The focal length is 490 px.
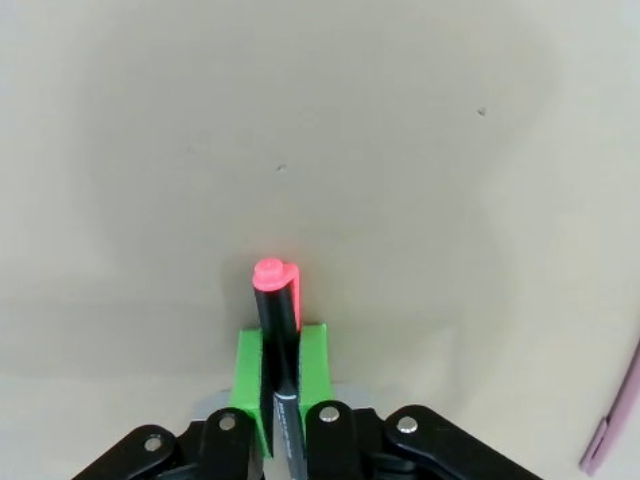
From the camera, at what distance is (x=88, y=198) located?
13.1 cm

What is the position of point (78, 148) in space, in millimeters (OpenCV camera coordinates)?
(-67, -25, 124)

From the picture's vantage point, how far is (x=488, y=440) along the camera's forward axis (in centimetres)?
19.6

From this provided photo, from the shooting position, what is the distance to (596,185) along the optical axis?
138 millimetres

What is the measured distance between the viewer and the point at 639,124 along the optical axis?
0.129m

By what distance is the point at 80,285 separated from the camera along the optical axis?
146 mm

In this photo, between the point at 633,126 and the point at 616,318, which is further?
the point at 616,318

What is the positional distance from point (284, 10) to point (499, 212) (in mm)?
84

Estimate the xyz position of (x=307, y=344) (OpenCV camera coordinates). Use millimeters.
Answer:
(-3, 31, 142)

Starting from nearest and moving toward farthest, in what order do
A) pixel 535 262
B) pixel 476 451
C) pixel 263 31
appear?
pixel 476 451, pixel 263 31, pixel 535 262

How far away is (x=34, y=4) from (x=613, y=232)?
19.1 centimetres

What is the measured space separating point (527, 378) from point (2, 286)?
7.84 inches

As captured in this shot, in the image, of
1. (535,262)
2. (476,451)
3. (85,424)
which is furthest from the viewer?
(85,424)

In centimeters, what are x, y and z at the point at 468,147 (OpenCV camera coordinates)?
(4.1, -2.5, 13.0)

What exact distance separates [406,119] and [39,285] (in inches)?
5.02

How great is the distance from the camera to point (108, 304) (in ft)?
0.490

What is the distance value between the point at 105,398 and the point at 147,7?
5.62 inches

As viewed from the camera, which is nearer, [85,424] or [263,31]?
[263,31]

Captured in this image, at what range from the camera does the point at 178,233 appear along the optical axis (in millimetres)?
139

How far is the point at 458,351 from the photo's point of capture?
167 mm

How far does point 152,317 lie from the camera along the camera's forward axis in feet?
0.501

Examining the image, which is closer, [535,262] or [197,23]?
[197,23]

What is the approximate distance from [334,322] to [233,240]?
4.3 cm
